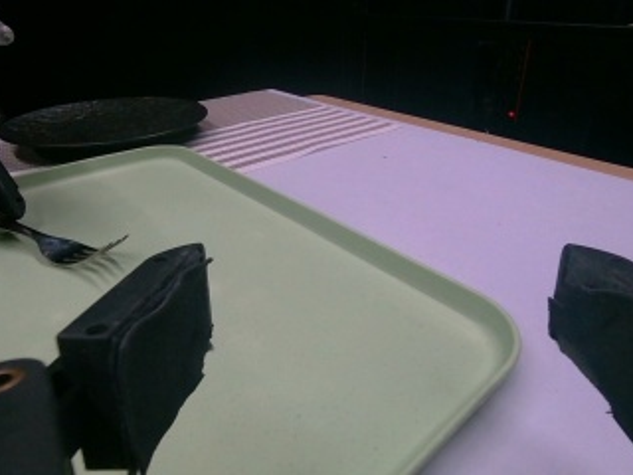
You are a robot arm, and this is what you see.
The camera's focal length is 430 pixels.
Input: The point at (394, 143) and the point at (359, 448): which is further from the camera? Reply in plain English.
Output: The point at (394, 143) is deeper.
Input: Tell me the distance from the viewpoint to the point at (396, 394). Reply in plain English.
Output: 17.3 cm or so.
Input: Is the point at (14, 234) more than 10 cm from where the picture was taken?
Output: yep
